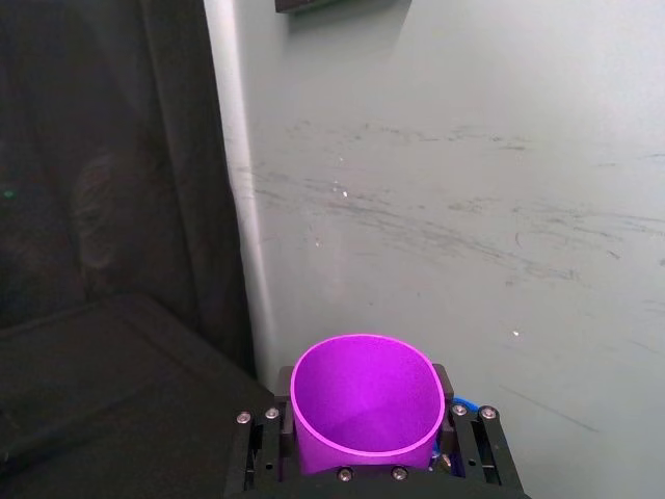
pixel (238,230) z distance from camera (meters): 0.932
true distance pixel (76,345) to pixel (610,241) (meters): 0.725
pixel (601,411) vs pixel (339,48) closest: pixel (601,411)
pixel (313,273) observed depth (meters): 0.843
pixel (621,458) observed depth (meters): 0.472
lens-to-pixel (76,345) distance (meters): 0.621
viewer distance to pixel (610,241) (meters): 0.420
